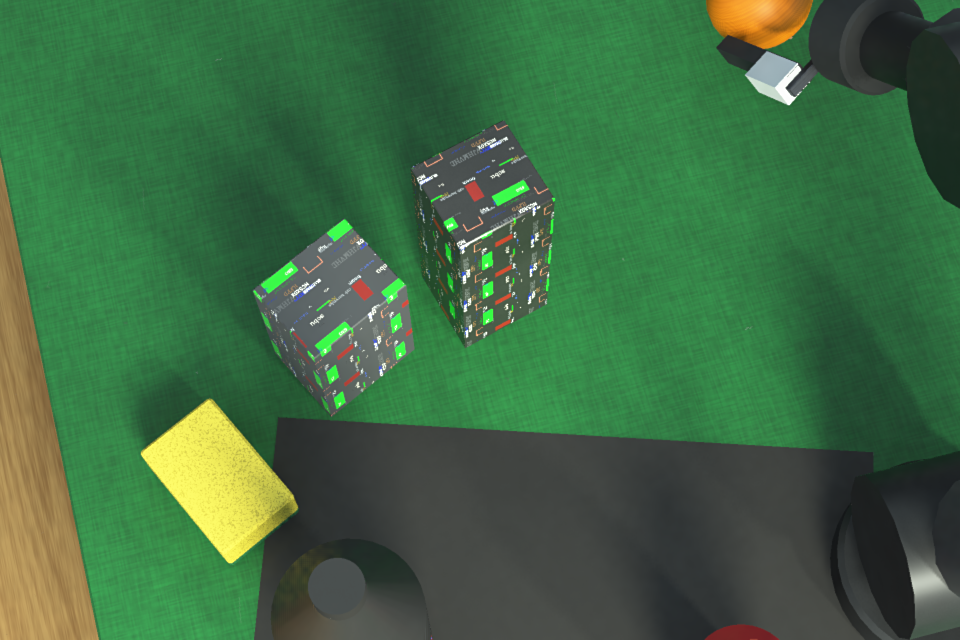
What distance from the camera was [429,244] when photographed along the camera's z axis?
3.944 feet

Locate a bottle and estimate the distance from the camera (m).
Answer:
(350,596), 0.905 m

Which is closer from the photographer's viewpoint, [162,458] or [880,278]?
[162,458]

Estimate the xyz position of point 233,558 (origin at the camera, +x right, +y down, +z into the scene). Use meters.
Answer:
(-0.172, 0.167, 1.213)

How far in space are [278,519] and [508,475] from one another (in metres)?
0.167

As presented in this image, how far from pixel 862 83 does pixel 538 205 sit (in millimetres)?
245

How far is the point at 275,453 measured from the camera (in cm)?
125.5

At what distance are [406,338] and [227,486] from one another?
0.543 ft

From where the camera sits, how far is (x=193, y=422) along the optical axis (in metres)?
1.222

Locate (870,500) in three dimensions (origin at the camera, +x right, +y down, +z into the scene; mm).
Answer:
(251, 116, 1116)

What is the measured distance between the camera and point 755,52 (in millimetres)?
1245

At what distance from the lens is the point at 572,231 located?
1315mm

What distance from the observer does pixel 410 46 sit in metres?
1.372

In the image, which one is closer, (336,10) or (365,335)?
(365,335)

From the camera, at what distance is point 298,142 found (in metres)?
1.343

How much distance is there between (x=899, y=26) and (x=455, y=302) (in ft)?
1.159

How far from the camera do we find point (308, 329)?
1151 mm

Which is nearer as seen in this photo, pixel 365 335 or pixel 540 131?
pixel 365 335
